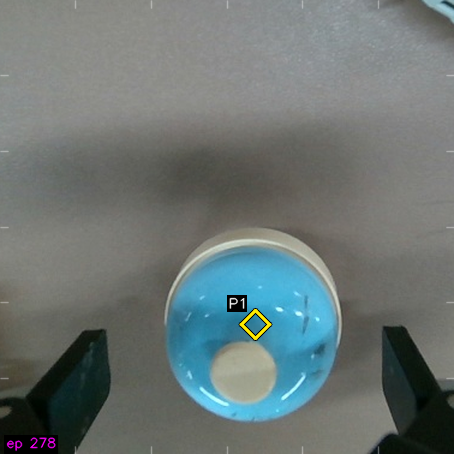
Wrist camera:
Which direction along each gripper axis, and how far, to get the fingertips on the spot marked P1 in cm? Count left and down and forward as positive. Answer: [-0.5, -1.5, -2.2]
